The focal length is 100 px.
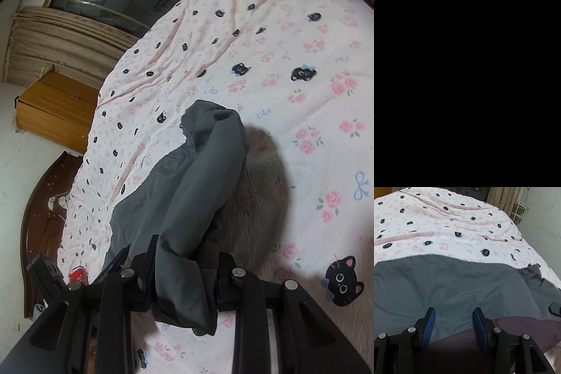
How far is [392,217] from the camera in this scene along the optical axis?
36.5 cm

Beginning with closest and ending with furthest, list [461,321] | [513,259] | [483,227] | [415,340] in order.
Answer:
[415,340] → [461,321] → [513,259] → [483,227]

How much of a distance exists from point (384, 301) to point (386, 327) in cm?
3.7

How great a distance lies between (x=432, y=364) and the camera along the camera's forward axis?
69 mm

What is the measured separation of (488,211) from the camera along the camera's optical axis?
597mm

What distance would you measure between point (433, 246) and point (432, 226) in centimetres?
19.3

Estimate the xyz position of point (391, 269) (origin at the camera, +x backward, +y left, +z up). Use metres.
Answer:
(-0.131, 0.122, 0.019)

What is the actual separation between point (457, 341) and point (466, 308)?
0.139ft

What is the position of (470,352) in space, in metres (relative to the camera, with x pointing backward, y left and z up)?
(-0.084, -0.006, -0.072)

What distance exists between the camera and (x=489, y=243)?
0.398 meters

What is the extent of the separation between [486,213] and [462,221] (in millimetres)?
208

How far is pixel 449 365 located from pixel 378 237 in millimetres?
435

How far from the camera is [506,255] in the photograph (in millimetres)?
343

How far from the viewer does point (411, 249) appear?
229 millimetres

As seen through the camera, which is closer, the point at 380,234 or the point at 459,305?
the point at 459,305

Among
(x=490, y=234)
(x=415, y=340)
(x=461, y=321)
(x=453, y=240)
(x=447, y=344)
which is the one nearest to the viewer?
(x=415, y=340)

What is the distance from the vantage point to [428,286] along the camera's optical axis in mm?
126

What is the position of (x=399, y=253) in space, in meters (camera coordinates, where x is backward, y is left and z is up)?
(-0.208, 0.166, 0.070)

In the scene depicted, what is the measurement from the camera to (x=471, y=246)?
0.987 ft

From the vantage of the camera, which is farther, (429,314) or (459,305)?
(459,305)

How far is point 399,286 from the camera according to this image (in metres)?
0.119

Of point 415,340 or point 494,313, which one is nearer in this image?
point 415,340

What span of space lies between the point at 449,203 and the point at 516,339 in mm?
700
